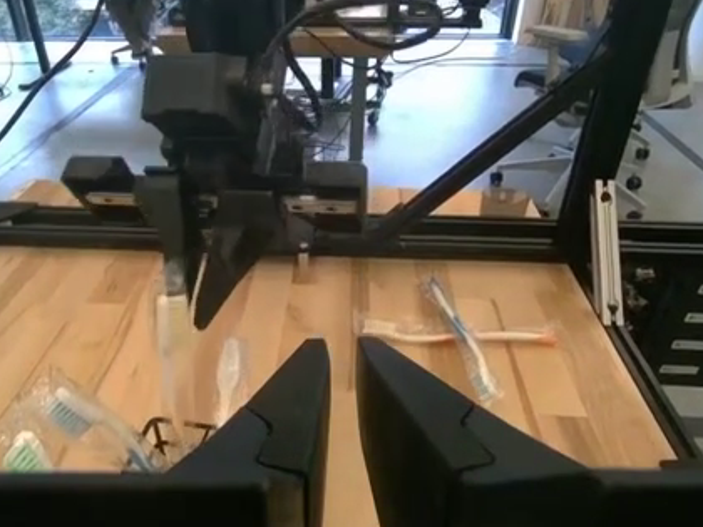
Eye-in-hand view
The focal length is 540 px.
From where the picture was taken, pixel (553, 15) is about 4.02 meters away.
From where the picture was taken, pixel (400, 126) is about 3.27 meters away.
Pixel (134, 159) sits 2.80 meters from the camera.
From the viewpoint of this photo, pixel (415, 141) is 3.07 meters away.
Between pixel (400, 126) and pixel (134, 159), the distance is 1.54 meters.
